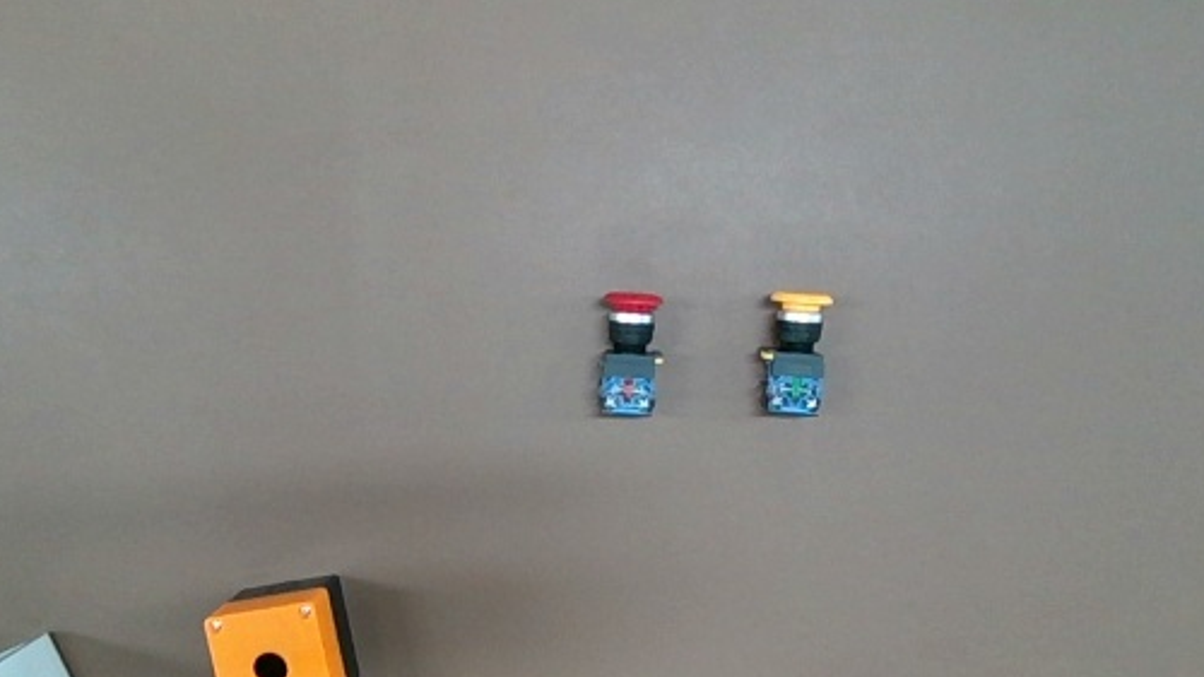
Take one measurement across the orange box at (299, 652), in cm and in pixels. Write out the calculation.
True span ≈ 8.5 cm
Edges: (216, 667), (351, 643)
Apparent span = √((351 - 216)² + (667 - 643)²) = 137 px
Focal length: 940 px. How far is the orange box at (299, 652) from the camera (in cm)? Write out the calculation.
Depth = focal length × true span / apparent span = 940 × 8.5 / 137 = 58.3 cm
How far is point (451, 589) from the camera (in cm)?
64.0
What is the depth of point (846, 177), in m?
0.599
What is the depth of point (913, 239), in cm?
60.3
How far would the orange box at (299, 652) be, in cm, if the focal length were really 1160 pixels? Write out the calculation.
Depth = focal length × true span / apparent span = 1160 × 8.5 / 137 = 72.0 cm
